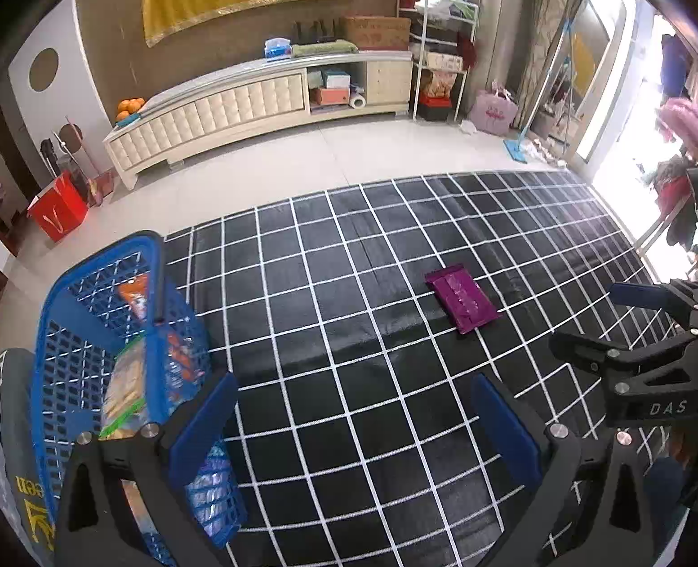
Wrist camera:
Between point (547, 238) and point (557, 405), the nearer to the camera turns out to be point (557, 405).
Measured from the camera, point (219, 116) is 42 in away.
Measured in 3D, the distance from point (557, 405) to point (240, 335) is 14 in.
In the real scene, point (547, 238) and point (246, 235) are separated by 17 in, point to point.
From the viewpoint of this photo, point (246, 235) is 13 in away.
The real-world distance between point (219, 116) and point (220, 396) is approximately 57 in.
